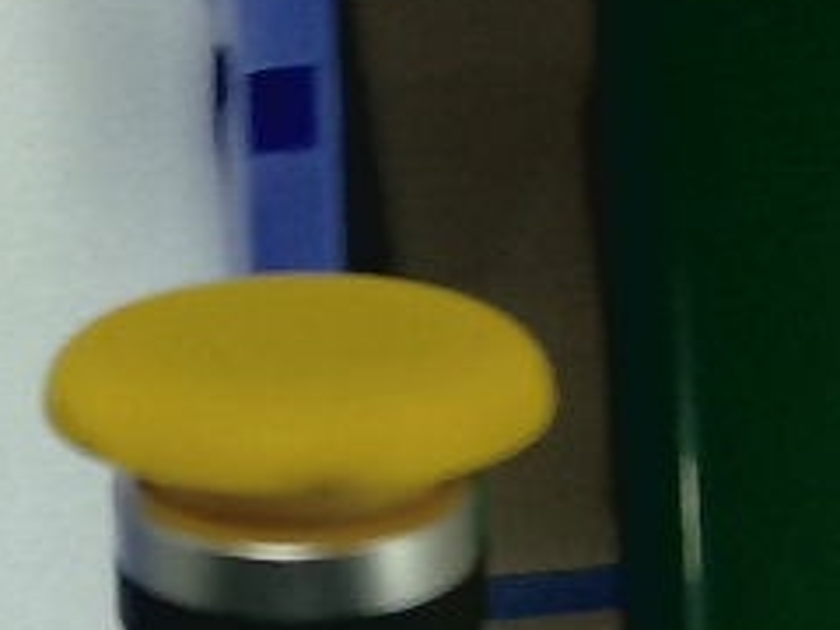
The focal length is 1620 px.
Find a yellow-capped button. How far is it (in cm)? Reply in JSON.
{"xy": [309, 400], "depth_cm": 13.3}
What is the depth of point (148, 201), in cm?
30.4
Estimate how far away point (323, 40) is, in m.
0.194
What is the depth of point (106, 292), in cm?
30.8
